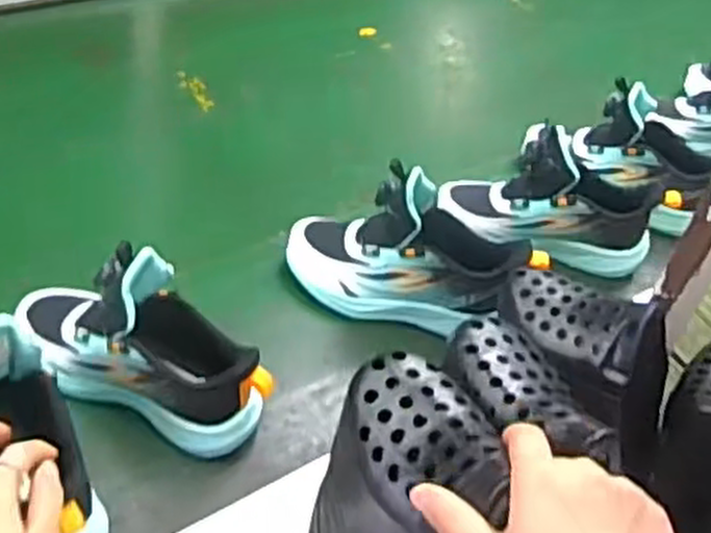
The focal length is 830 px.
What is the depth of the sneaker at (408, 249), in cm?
75.7
